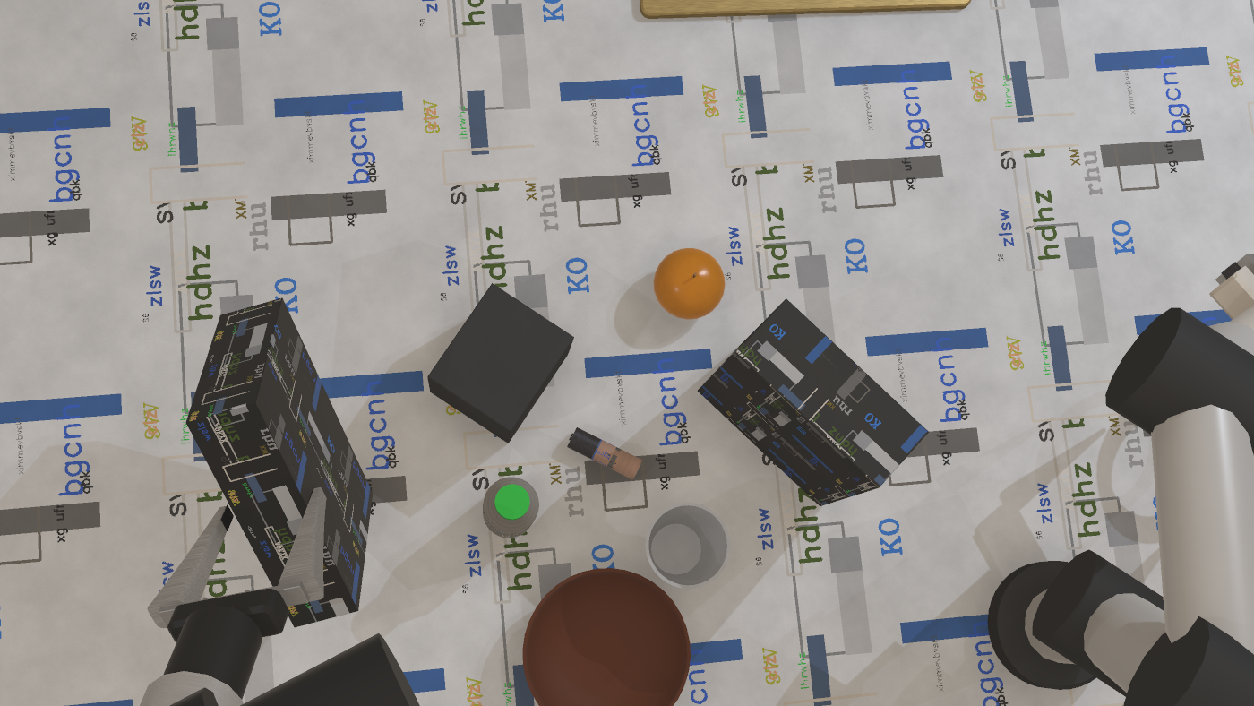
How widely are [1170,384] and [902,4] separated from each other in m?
0.588

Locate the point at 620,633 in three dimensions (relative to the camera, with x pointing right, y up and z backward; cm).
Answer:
(-0.6, -26.3, -140.3)

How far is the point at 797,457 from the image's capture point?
4.466 feet

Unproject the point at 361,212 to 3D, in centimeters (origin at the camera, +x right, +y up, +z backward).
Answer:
(-25.7, 13.6, -145.1)

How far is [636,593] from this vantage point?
4.586ft

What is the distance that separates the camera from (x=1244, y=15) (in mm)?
1584

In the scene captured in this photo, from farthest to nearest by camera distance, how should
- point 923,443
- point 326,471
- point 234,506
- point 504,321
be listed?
point 923,443 → point 504,321 → point 326,471 → point 234,506

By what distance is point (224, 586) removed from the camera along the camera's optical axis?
137.8cm

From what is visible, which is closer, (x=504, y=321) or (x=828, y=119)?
(x=504, y=321)

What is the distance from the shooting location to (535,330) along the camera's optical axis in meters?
1.352

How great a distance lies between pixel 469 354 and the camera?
134.2 cm

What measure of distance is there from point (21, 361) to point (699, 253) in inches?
25.23

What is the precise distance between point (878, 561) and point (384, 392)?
500 mm

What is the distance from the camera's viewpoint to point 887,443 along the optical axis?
1.242 metres

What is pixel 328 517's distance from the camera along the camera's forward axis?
1237 mm

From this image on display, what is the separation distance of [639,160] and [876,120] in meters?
0.247

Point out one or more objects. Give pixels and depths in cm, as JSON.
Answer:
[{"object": "box", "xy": [281, 452], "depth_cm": 116.5}, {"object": "bottle", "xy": [510, 507], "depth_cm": 128.9}]

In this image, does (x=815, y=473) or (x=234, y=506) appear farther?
(x=815, y=473)
